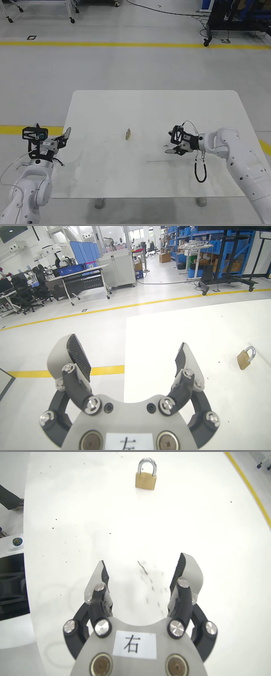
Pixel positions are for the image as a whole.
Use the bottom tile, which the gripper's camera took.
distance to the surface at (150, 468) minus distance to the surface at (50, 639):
89 mm
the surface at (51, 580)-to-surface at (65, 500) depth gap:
37 mm
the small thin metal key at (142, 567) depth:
193 mm
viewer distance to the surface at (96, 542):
199 mm
